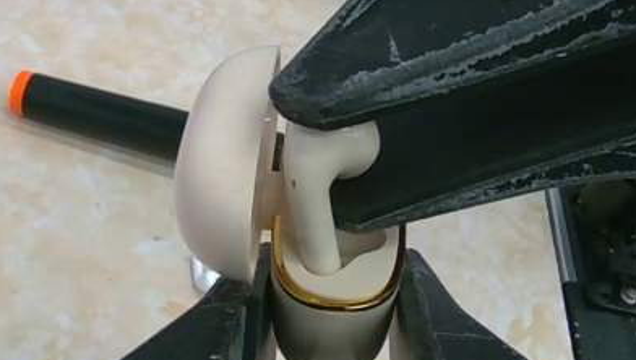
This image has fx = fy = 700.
Which is farther away in this picture, point column 161, row 38 or point column 349, row 206?
=> point column 161, row 38
How far back from the lens is point column 403, row 192 (cm)?
=> 11.0
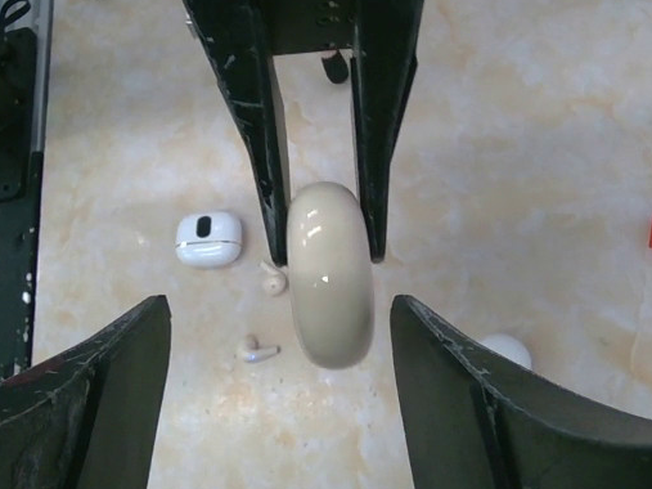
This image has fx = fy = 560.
Which is farther away in this picture, point column 284, row 198 or point column 301, row 75?
=> point column 301, row 75
How far back from the lens is point column 632, row 395 (cm)?
=> 37.8
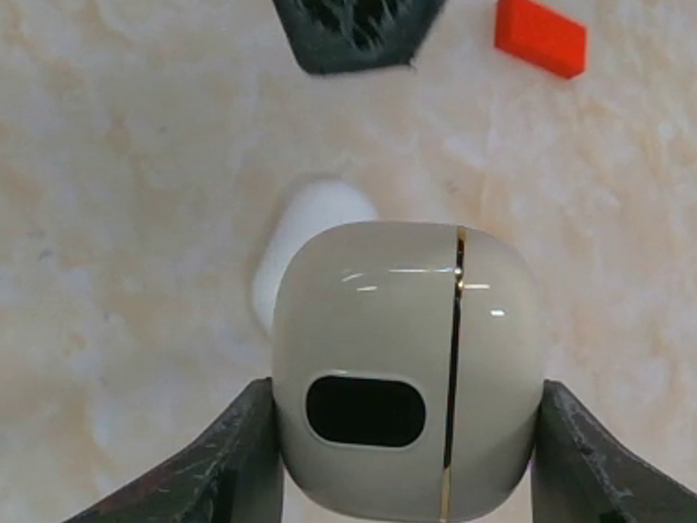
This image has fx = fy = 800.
Which is farther away in this picture, point column 237, row 91 or point column 365, row 50?
=> point column 237, row 91
How far back from the lens is point column 237, row 163 (cm)?
=> 31.6
